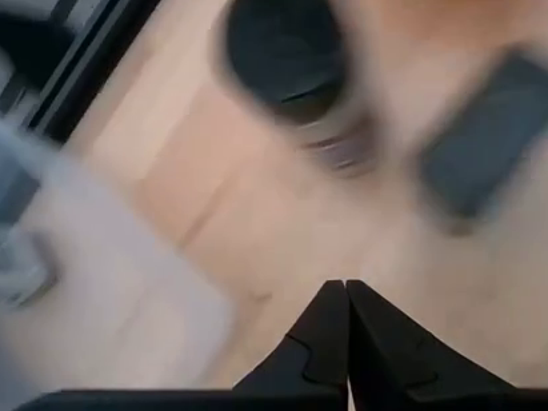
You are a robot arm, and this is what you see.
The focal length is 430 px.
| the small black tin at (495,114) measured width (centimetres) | 2.4 |
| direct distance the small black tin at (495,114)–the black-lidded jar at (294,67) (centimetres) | 6.5 |
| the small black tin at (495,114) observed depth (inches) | 5.4 |
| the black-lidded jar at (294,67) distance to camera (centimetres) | 12.8 |
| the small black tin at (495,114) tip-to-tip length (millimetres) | 53 |
